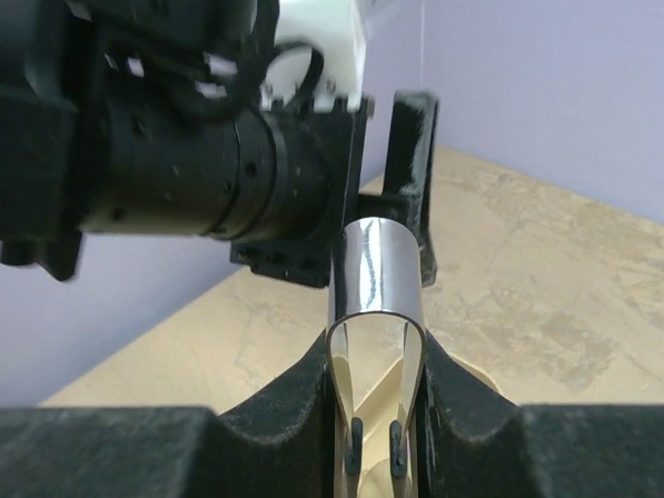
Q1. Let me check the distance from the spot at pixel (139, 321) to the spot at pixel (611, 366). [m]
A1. 0.491

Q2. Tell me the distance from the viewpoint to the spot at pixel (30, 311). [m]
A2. 0.466

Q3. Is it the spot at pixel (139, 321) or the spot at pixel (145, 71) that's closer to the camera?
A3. spot at pixel (145, 71)

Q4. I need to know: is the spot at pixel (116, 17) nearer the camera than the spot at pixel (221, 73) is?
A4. Yes

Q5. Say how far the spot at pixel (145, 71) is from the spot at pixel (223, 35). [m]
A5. 0.027

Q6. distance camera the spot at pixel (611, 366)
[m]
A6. 0.427

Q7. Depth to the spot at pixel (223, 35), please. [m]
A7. 0.155

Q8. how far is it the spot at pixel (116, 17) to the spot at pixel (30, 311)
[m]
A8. 0.411

